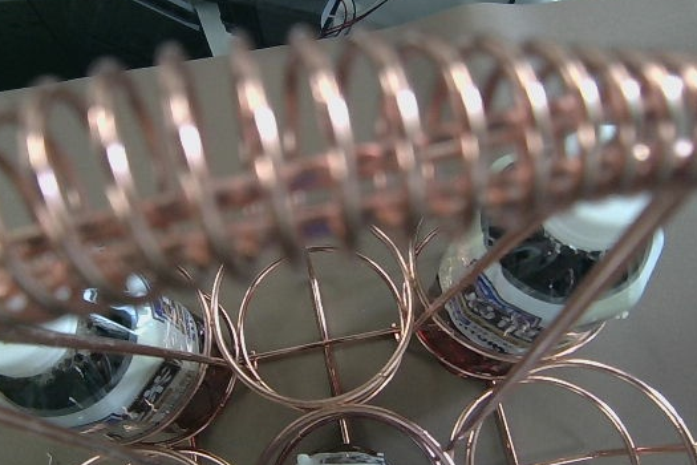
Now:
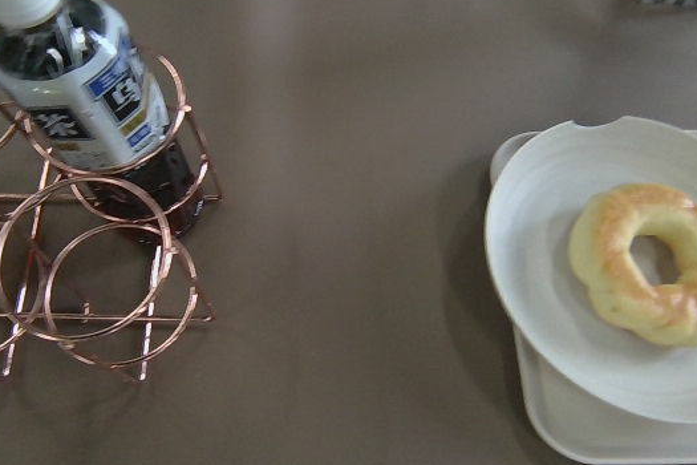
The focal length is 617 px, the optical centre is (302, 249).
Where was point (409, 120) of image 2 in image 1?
out of view
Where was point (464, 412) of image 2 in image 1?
out of view
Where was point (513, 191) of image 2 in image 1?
out of view
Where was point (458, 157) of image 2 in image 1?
out of view
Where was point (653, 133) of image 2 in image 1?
out of view
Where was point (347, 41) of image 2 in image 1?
out of view
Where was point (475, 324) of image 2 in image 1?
out of view
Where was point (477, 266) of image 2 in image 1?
out of view
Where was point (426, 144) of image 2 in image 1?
out of view
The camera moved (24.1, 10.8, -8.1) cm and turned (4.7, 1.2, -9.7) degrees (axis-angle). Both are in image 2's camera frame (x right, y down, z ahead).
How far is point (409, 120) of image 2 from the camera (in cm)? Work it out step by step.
Same point in image 1: out of view, so can't triangulate
Depth ~ 47.5 cm
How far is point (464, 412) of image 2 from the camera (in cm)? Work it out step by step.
Same point in image 1: out of view, so can't triangulate
Depth ~ 38.4 cm
